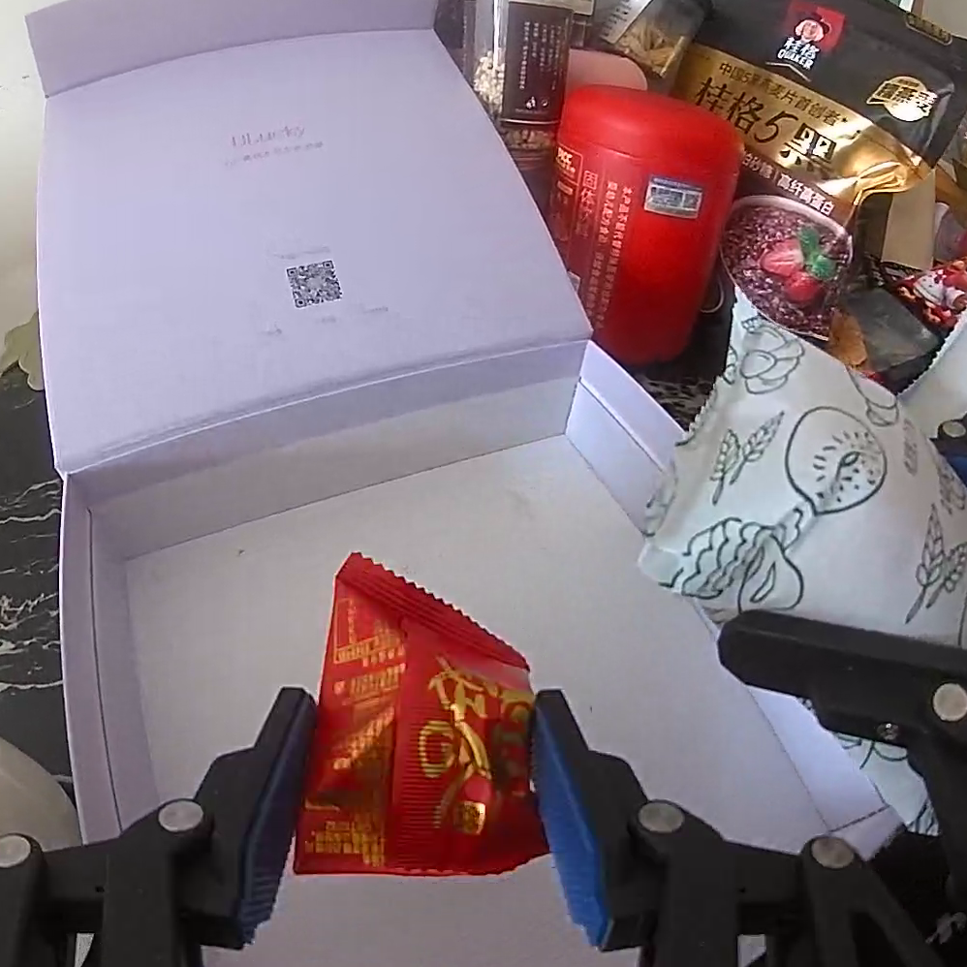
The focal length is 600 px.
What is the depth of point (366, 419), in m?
0.230
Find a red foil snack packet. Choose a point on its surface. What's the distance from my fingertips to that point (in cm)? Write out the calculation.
Where the fingertips would meet: at (421, 698), depth ≈ 13.1 cm
Red foil snack packet: at (422, 737), depth ≈ 10.4 cm
Forward = object depth - fingertip depth = 10.4 - 13.1 = -2.7 cm
Right of the fingertips ≈ 0.0 cm
Down from the fingertips ≈ 0.0 cm
Straight-line distance = √(forward² + right² + down²) = √((-2.7)² + 0.0² + 0.0²) = 2.7 cm
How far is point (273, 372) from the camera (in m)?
0.208
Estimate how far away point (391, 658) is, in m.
0.115
